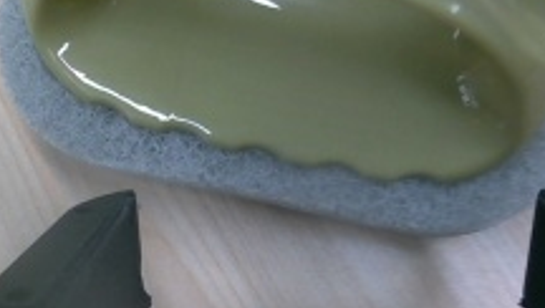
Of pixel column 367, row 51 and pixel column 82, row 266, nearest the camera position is pixel column 82, row 266.
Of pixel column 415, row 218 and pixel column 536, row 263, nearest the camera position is pixel column 536, row 263.
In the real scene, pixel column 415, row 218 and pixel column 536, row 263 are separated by 2.7 centimetres, point to point.
